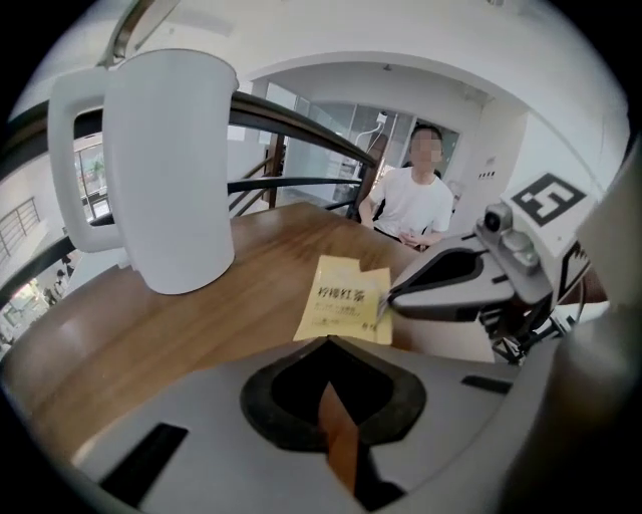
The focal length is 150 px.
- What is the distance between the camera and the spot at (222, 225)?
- 16cm.
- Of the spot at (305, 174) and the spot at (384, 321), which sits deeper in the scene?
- The spot at (305, 174).
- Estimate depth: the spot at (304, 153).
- 353cm.
